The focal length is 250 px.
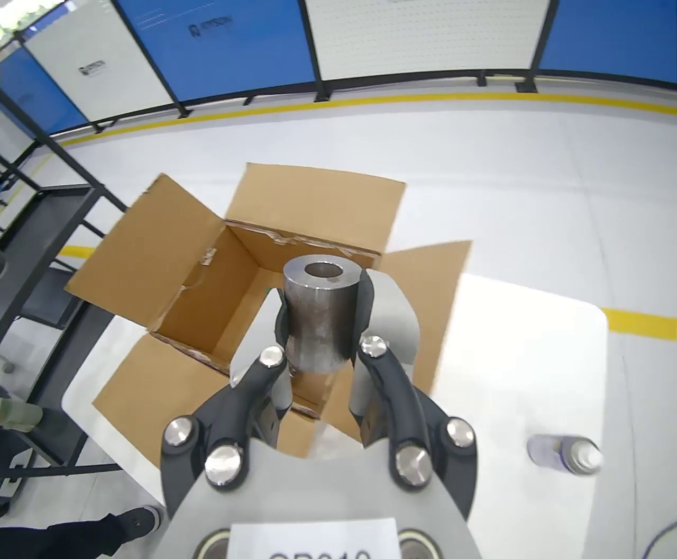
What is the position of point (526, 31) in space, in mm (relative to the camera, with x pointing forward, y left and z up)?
(1365, -1249, 1539)

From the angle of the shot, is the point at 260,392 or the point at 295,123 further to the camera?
the point at 295,123

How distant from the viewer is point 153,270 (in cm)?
41.0

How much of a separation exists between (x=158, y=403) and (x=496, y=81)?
100.21 inches

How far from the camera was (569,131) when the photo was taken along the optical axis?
55.11 inches

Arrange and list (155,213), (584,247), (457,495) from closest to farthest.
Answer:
(457,495) < (155,213) < (584,247)

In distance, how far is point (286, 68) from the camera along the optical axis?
1.939m

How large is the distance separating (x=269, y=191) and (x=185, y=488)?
18.32 inches

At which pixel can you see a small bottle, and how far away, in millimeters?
[563, 454], 276 millimeters

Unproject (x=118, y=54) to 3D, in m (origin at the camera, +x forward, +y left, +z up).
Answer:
(1.998, 1.757, 1.947)

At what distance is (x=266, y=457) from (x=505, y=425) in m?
0.449

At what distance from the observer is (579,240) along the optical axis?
107.8 centimetres

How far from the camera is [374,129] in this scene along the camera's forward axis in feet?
5.810

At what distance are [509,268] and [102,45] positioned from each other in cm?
342.3

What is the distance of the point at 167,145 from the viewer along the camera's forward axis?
2.241m

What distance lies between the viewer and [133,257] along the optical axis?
391mm

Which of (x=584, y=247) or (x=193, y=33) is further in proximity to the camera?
(x=193, y=33)

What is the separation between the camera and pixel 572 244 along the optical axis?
3.530ft
